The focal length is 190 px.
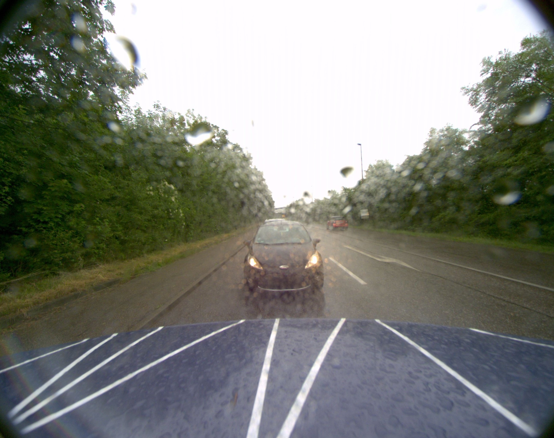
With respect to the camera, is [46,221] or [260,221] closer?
[46,221]

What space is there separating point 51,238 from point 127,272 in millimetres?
1951

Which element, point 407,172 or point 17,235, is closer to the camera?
point 17,235

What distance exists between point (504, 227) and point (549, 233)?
2.90 metres

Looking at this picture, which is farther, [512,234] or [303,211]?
[303,211]

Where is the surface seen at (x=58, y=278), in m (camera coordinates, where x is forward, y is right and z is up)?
(4.65, -5.25, -1.38)

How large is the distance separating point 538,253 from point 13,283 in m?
15.7

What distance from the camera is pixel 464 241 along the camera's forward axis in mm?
10218

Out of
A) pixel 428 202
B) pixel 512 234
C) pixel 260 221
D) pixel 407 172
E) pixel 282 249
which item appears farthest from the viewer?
pixel 260 221

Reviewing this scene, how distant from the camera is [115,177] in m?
8.25

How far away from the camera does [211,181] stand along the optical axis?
1792 cm

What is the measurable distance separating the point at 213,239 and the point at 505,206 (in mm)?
17056

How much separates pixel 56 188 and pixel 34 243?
1.35m

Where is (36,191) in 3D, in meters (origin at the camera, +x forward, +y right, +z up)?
(4.81, -5.99, 0.73)

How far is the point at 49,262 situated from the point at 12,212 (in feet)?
5.64

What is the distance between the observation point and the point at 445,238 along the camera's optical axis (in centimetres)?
1114

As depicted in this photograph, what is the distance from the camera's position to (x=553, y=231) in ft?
23.7

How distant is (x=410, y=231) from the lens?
1419 centimetres

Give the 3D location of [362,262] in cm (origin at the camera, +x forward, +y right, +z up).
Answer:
(686, 299, -145)

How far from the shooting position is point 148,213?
783cm

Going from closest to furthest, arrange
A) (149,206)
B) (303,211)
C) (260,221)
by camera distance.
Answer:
1. (149,206)
2. (260,221)
3. (303,211)

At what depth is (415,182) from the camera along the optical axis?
15852 millimetres

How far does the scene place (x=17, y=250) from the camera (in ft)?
14.7
